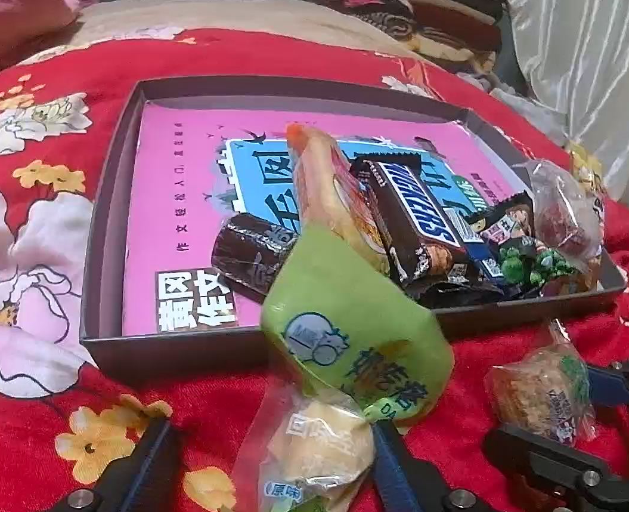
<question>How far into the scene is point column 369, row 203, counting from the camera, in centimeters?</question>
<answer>I'd estimate 15.8 centimeters.</answer>
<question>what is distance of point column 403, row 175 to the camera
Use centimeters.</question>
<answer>Maybe 15.6 centimeters.</answer>
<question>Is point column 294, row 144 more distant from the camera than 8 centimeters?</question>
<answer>yes</answer>
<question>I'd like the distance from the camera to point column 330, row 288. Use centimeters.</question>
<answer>I'd say 9.6 centimeters.</answer>
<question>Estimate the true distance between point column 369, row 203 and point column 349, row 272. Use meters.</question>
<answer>0.066 meters</answer>
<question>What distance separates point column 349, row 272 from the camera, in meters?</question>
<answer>Looks like 0.100 meters.</answer>
